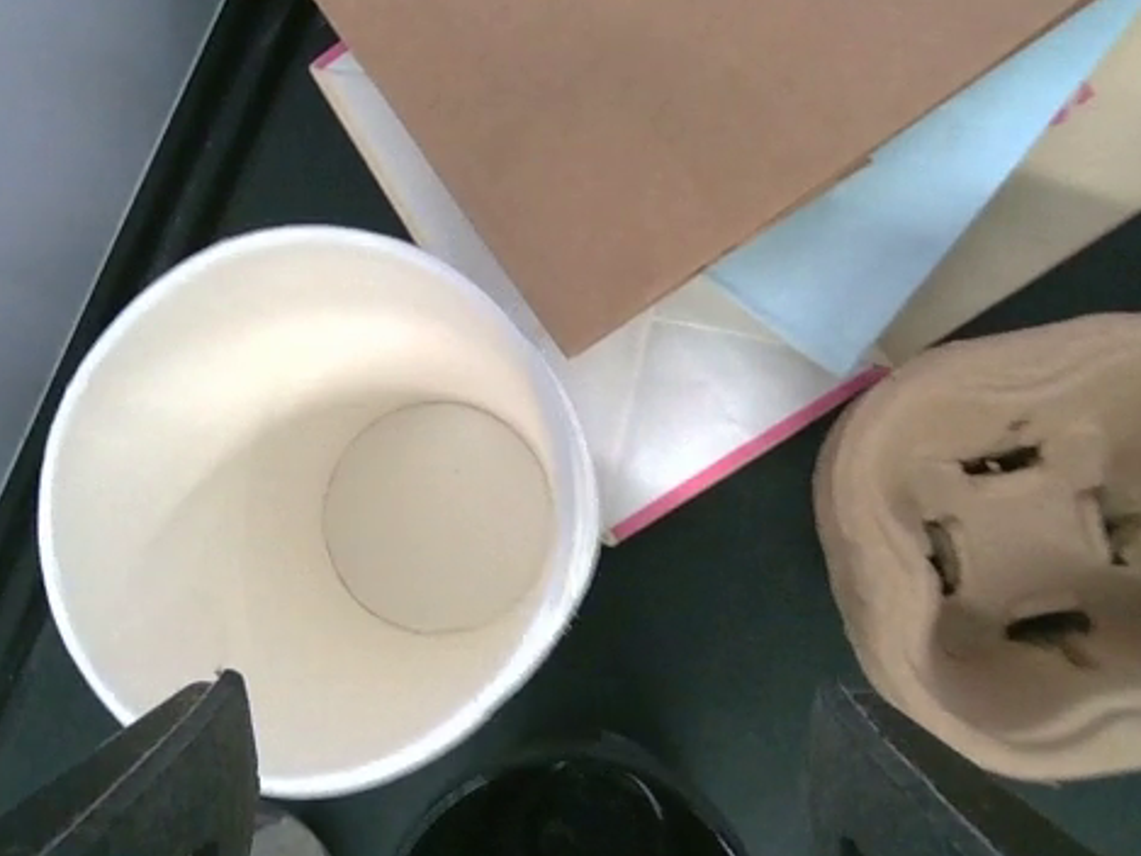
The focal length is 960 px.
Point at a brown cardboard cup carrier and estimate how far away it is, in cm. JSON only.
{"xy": [1061, 504], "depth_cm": 26.6}
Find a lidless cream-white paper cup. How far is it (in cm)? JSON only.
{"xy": [283, 448], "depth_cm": 22.9}
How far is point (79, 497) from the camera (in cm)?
16.1
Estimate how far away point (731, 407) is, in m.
0.311
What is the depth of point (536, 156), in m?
0.302
